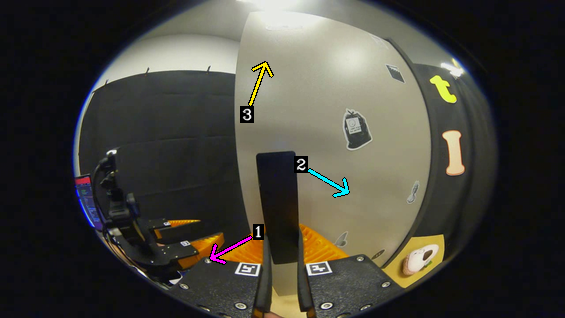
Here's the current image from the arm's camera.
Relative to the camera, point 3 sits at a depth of 134 mm.
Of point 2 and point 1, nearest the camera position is point 1.
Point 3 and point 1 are 223 mm apart.
